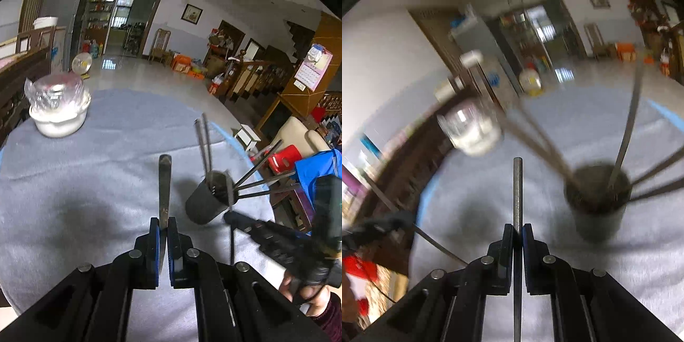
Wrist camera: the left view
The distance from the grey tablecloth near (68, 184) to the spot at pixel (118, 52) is 191 inches.
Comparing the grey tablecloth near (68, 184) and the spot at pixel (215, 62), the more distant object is the spot at pixel (215, 62).
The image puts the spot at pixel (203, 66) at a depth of 154 inches.
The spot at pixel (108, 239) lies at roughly 10 inches from the camera.
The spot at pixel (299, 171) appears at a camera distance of 43 inches.
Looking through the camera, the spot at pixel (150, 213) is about 13 inches away.
